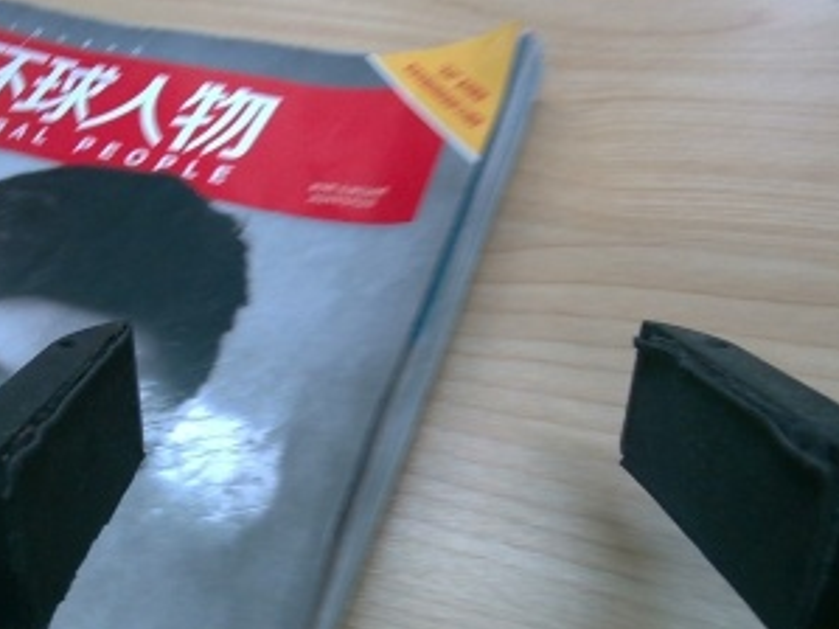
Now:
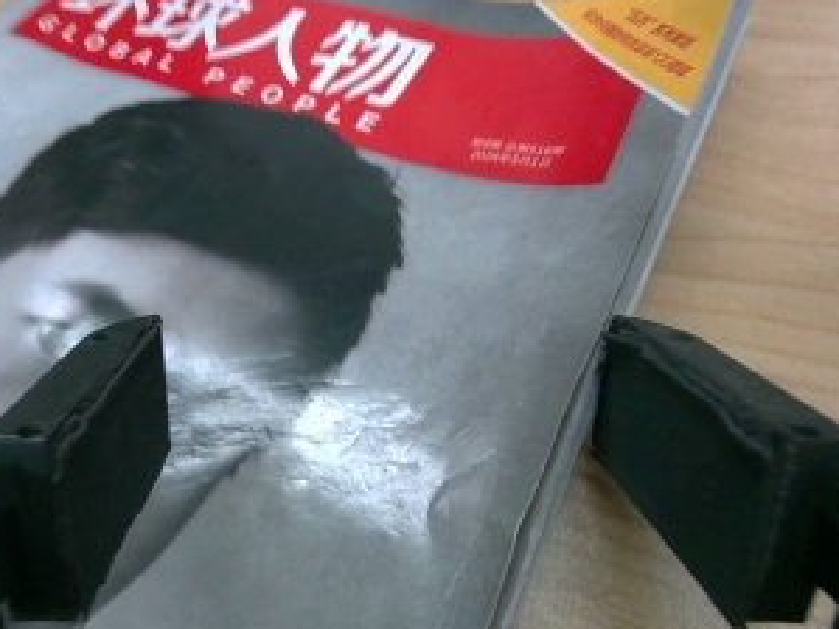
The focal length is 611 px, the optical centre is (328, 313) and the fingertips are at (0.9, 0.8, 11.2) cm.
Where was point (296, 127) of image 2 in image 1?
[156, 186]
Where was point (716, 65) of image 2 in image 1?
[498, 119]
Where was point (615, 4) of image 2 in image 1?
[431, 58]
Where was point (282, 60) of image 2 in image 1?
[145, 124]
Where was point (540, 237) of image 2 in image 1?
[363, 271]
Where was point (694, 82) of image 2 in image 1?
[483, 133]
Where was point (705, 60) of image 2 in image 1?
[491, 114]
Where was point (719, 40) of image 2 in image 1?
[500, 98]
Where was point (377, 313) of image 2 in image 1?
[225, 349]
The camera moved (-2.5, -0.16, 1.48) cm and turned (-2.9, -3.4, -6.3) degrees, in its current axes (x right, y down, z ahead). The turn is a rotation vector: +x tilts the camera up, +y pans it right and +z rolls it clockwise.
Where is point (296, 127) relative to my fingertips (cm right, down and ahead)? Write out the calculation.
Match in image 1: (156, 186)
Lens distortion: small
Corrected for the turn = (156, 186) rotated by (2.9, 3.4, 6.3) degrees = (209, 139)
Shift in x = 209 - 296 = -87 px
Pixels from centre = 209 - 328 = -119 px
Depth = (focal length · move right - pixels from centre · move ahead) / shift = (611 · (-2.5) - (-119) · 1.48) / (-87) = (-1527.5 - (-176.12)) / (-87) = -1351.38 / (-87) = 15.5 cm
Right of the camera = (x - centre x) · depth / focal length = (296 - 328) · 15.5 / 611 = -0.8 cm
Down from the camera = (y - centre y) · depth / focal length = (127 - 313) · 15.5 / 611 = -4.7 cm
Offset = (right, down, depth) - fingertips = (-0.8, -4.7, 15.5) - (0.9, 0.8, 11.2) = (-1.7, -5.5, 4.3) cm
If I closed now, would that point be between the fingertips? no
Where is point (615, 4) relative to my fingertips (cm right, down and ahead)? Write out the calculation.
Match in image 1: (431, 58)
Lens distortion: small
Corrected for the turn = (431, 58) rotated by (2.9, 3.4, 6.3) degrees = (502, 33)
Shift in x = 502 - 615 = -113 px
Pixels from centre = 502 - 328 = 174 px
Depth = (focal length · move right - pixels from centre · move ahead) / shift = (611 · (-2.5) - 174 · 1.48) / (-113) = (-1527.5 - 257.52) / (-113) = -1785.02 / (-113) = 15.8 cm
Right of the camera = (x - centre x) · depth / focal length = (615 - 328) · 15.8 / 611 = 7.4 cm
Down from the camera = (y - centre y) · depth / focal length = (4 - 313) · 15.8 / 611 = -8.0 cm
Offset = (right, down, depth) - fingertips = (7.4, -8.0, 15.8) - (0.9, 0.8, 11.2) = (6.5, -8.8, 4.6) cm
If I closed now, would that point be between the fingertips? no
